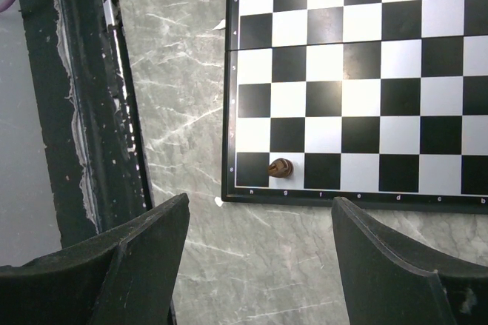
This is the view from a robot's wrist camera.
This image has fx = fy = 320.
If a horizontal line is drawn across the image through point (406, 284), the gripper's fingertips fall above it.
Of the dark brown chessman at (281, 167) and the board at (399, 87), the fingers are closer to the dark brown chessman.
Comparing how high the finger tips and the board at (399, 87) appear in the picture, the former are lower.
